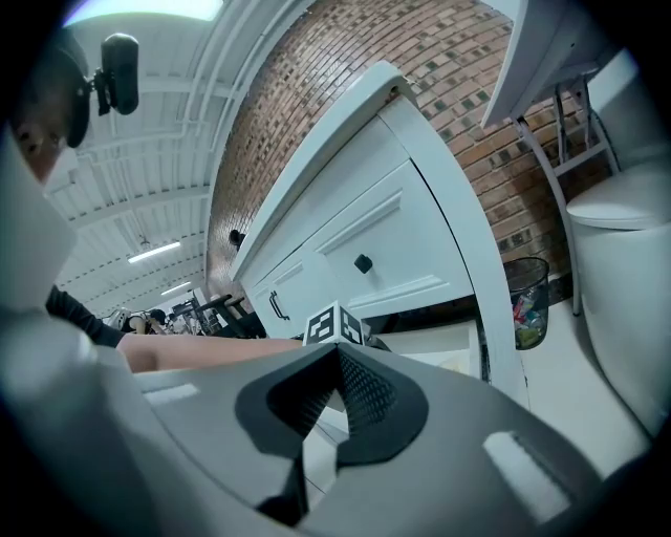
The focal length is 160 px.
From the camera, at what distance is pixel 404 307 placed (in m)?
0.270

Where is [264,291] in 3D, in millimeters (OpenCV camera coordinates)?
(-307, 104, 636)

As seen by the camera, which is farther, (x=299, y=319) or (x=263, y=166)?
(x=263, y=166)

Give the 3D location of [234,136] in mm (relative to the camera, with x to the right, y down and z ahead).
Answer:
(-1117, -1414, 1255)

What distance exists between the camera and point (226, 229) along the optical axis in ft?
6.579

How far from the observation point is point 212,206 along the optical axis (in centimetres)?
224.3

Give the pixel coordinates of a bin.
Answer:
[526,299]

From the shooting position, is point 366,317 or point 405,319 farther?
point 405,319

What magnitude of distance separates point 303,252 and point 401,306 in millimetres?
259

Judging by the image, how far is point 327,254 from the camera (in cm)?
34.7

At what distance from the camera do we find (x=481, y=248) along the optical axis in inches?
6.62

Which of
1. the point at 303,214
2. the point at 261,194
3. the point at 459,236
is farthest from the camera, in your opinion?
the point at 261,194

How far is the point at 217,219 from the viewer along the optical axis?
2.202 m

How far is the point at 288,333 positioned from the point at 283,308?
0.430 ft

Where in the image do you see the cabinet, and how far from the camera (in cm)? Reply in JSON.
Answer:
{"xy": [377, 242], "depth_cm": 26.8}

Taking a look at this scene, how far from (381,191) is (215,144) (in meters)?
2.581

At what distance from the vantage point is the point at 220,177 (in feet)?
5.612

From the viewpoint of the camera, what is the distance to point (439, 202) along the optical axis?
18.5 centimetres

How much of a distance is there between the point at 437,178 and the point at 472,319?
0.254 m
